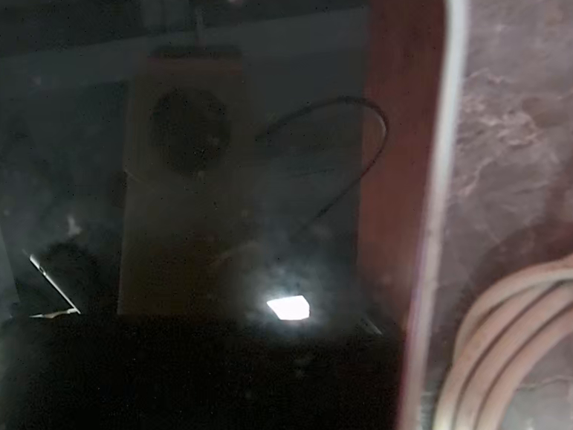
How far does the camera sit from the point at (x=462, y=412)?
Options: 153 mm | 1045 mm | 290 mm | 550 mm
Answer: 153 mm
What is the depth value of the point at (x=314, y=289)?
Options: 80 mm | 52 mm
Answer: 80 mm
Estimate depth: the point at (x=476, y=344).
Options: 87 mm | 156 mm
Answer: 156 mm
